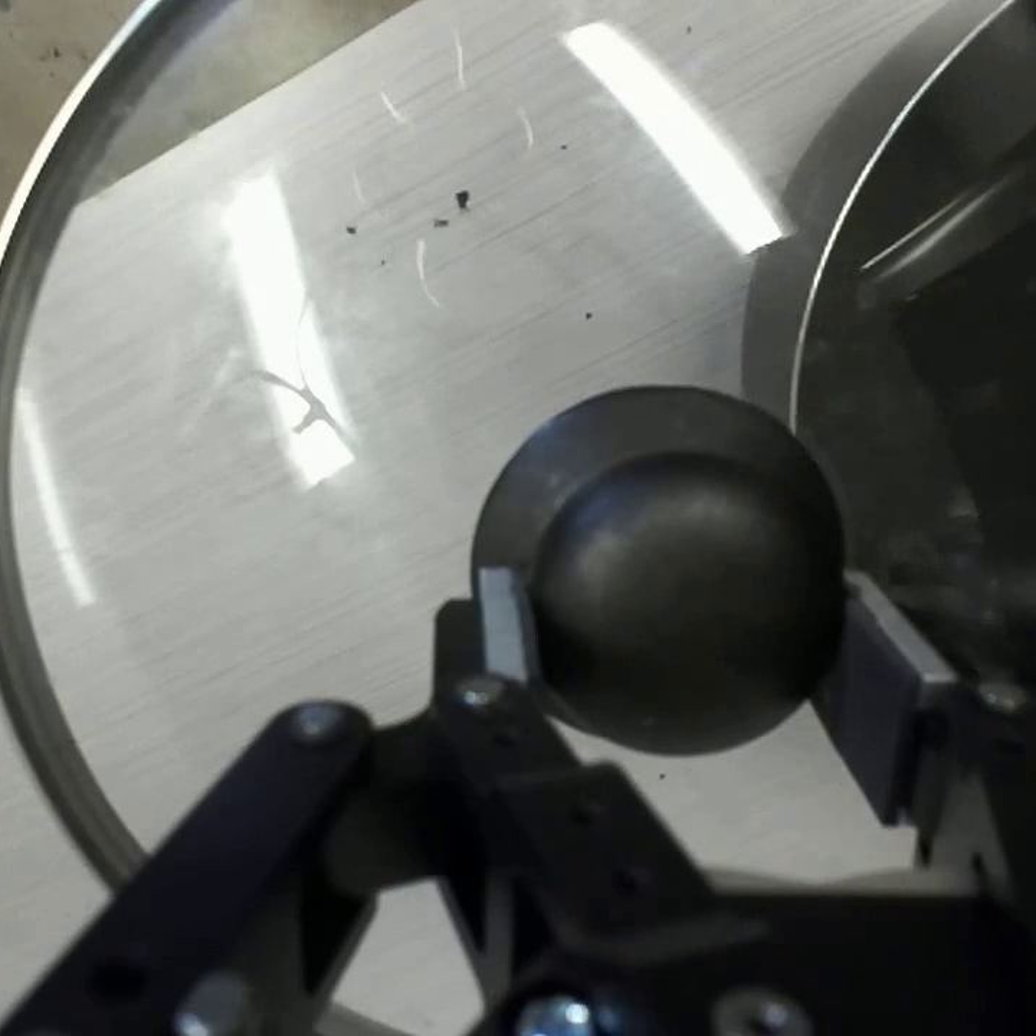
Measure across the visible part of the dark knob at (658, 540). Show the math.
Real size ≈ 5.7 cm
Edge pixels: (587, 402), (759, 734)
Size in the image = √((759 − 587)² + (734 − 402)²) = 374 px
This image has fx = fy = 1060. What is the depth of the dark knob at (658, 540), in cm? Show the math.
Distance from the camera = focal length × real size ÷ size in the image = 1060 × 5.7 ÷ 374 = 16.2 cm
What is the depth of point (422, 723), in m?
0.128
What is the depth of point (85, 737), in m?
0.456
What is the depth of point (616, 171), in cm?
37.1
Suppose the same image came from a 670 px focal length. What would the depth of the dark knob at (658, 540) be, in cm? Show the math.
Distance from the camera = focal length × real size ÷ size in the image = 670 × 5.7 ÷ 374 = 10.2 cm
